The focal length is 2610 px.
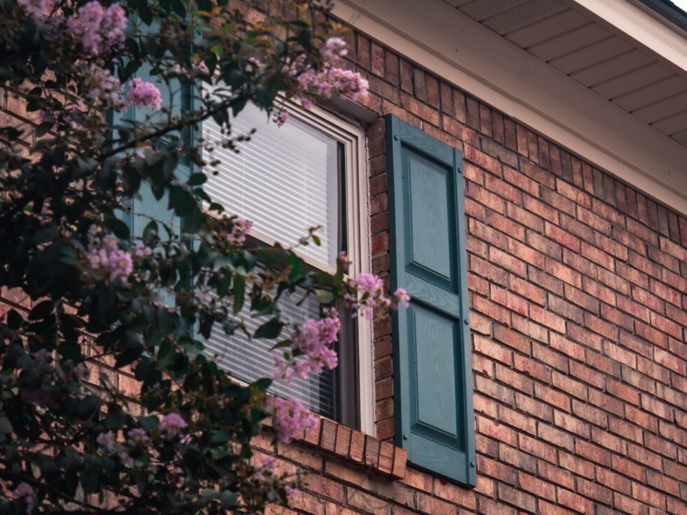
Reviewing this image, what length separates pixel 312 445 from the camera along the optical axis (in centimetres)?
929

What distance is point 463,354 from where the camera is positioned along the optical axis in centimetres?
1066

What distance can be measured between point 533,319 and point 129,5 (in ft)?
16.1

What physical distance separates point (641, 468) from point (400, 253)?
79.4 inches

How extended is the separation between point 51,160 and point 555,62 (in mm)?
6816

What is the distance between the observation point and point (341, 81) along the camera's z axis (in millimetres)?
6404

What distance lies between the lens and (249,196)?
10.3 meters

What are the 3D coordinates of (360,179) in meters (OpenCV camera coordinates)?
(0.07, -0.33, 11.01)

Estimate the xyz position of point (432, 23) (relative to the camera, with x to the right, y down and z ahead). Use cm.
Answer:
(40, -105, 1170)

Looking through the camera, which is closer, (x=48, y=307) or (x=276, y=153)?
(x=48, y=307)

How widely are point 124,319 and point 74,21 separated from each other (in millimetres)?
703

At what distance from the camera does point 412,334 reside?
10447 millimetres

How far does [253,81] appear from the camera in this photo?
594cm

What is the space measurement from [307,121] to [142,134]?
4.98 meters

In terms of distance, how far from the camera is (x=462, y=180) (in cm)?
1144

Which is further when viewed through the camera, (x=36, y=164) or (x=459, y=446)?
(x=459, y=446)

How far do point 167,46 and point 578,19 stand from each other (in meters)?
5.62

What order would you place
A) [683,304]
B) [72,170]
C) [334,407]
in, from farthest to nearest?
[683,304] > [334,407] > [72,170]

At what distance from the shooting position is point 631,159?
13.2 m

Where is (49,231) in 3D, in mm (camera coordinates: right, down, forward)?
(-646, -56, 5732)

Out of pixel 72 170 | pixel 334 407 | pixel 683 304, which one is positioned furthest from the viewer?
pixel 683 304

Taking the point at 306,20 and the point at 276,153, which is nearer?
the point at 306,20

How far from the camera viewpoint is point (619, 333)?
40.5 ft
